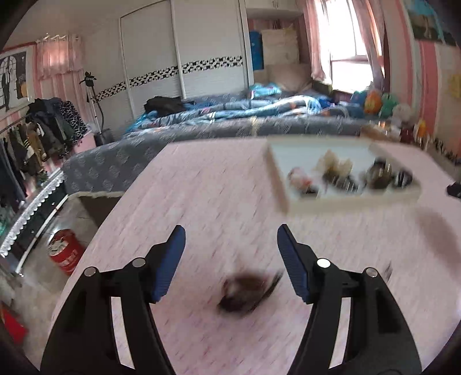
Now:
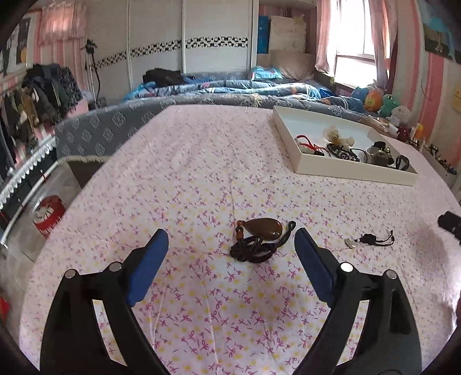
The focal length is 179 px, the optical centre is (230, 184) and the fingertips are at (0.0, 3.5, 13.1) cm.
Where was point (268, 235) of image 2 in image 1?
[255, 286]
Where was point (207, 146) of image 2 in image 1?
[201, 195]
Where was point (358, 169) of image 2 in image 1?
[355, 201]
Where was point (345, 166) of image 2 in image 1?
[340, 201]
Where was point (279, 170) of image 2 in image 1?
[270, 215]
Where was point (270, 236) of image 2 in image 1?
[258, 287]
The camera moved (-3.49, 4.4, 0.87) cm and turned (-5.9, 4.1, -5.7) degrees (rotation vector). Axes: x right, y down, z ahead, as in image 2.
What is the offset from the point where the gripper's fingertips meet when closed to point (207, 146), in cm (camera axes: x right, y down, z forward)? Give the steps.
In image 1: (201, 195)
Lens distortion: small
With the camera's turn undone = (201, 195) rotated by (5.9, -4.1, 5.7) degrees = (188, 173)
Parallax in y = 173 - 146 = 27 px
Pixels from centre = 173 - 184 = -11 px
Depth = (focal length * move down - pixels from centre * move ahead) / parallax = (179 * 4.4 - (-11) * 0.87) / 27 = (787.6 - (-9.57)) / 27 = 797.17 / 27 = 29.5 cm
Right of the camera = (x - centre x) * depth / focal length = (207 - 230) * 29.5 / 179 = -3.8 cm
Down from the camera = (y - centre y) * depth / focal length = (146 - 184) * 29.5 / 179 = -6.3 cm
From the fingertips = (right, down, depth) - fingertips = (-3.8, -6.3, 29.5) - (0.0, 3.5, 13.1) = (-3.8, -9.8, 16.4) cm
If I closed now, would that point be between the fingertips? no
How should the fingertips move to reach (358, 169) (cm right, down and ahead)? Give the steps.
In image 1: (355, 201)
Lens distortion: too large to triangulate
Depth by eye: about 23.6 cm
Right of the camera: about 21.0 cm
Down from the camera: about -2.4 cm
From the fingertips = (right, down, depth) - fingertips = (21.0, -2.4, 23.6) - (0.0, 3.5, 13.1) = (21.0, -5.9, 10.5) cm
If I closed now, would that point be between the fingertips? no
